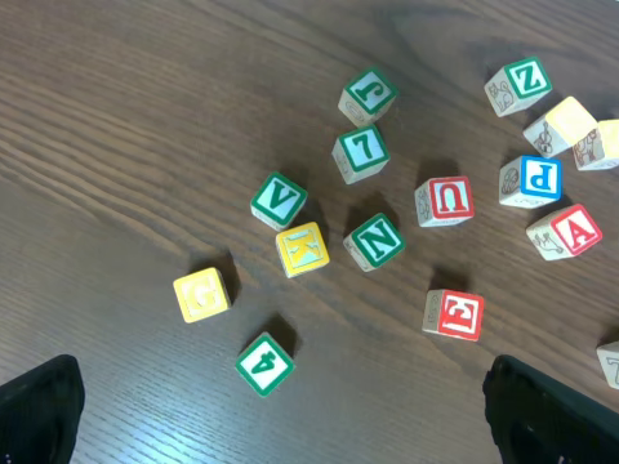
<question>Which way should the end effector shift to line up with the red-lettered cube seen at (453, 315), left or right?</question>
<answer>Right, no doubt.</answer>
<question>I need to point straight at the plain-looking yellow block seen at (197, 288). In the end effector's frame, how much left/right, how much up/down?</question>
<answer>You'd move 5.5 cm to the left and 8.5 cm down.</answer>
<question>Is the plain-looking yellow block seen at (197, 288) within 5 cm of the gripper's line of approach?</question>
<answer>no</answer>
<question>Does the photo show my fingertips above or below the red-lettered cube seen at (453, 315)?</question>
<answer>The fingertips appear below the red-lettered cube seen at (453, 315) in the photo.</answer>
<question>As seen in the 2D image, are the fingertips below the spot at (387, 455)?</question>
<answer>No.</answer>
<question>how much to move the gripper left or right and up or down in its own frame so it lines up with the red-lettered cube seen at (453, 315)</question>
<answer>The sideways and vertical offset from the gripper's axis to the red-lettered cube seen at (453, 315) is 11.8 cm to the right and 10.3 cm down.</answer>
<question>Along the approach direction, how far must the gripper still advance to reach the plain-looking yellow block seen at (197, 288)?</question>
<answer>The plain-looking yellow block seen at (197, 288): 16.6 cm.</answer>
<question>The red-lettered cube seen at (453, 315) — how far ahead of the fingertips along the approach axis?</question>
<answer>I'd say 15.9 cm.</answer>
